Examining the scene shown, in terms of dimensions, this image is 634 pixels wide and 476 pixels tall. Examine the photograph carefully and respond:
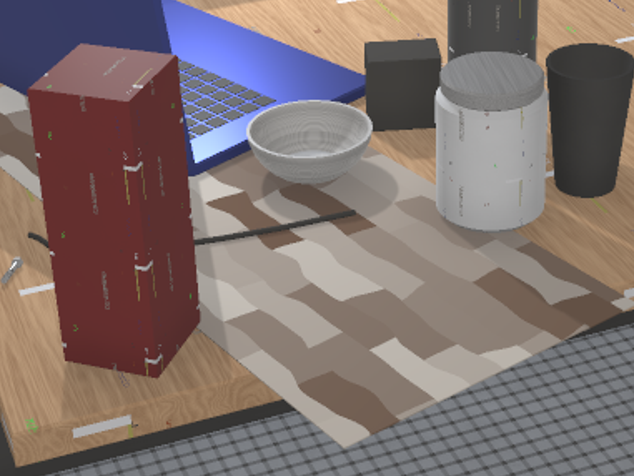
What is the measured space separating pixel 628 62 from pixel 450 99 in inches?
6.44

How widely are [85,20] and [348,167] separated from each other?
25.8cm

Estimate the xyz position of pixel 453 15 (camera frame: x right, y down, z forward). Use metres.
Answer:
(0.114, -0.186, 1.364)

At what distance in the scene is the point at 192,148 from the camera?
1379 millimetres

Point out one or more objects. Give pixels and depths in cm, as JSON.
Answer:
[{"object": "jar", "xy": [491, 142], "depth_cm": 124.8}, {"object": "box", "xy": [117, 207], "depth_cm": 108.0}, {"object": "block", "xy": [401, 84], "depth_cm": 143.3}]

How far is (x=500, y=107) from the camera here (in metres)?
1.237

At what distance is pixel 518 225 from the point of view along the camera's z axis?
4.236ft

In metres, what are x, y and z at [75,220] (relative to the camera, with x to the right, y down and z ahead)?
(-0.162, -0.012, 1.098)

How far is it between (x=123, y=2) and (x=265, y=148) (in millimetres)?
178

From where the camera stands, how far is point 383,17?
1676 mm

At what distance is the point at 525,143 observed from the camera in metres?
1.256

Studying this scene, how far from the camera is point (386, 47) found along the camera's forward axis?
144.7 centimetres

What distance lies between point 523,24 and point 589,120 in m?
0.111

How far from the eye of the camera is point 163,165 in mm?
1100

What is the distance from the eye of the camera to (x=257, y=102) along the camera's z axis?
148.5cm

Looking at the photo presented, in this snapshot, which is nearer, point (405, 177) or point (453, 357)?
point (453, 357)
